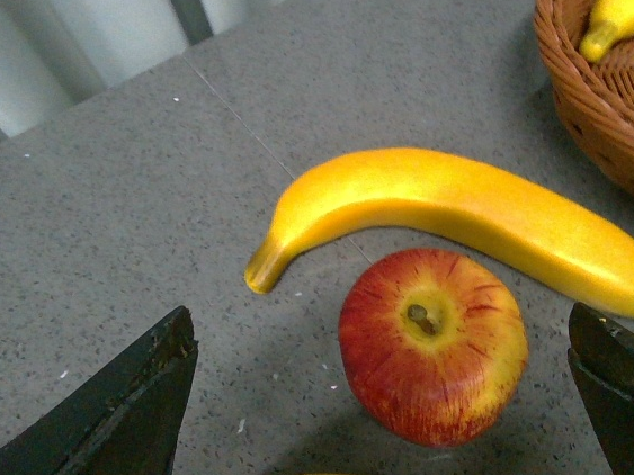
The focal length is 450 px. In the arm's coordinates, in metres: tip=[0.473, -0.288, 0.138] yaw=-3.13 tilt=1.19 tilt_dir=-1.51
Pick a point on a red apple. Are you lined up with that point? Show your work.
Red apple: at (432, 343)
Where the gripper would land if lowered vertically: (376, 387)
Offset right in the picture ≈ 0.019 m
Offset up in the picture ≈ 0.013 m
Picture right, in the arm's axes = (cos(yaw), sin(yaw)) = (cos(-3.13), sin(-3.13)) = (-1.000, -0.012)
Picture up, in the arm's axes = (-sin(yaw), cos(yaw)) = (0.012, -1.000)
Move = offset right × picture right + offset up × picture up = 0.019 × (-1.000, -0.012) + 0.013 × (0.012, -1.000) = (-0.019, -0.013) m
Target = tip + move = (0.473, -0.288) + (-0.019, -0.013) = (0.454, -0.301) m
Length of the move = √((-0.019)² + (-0.013)²) = 0.023 m
Lined up (within 0.02 m)? 0.023 ≥ 0.02, so no
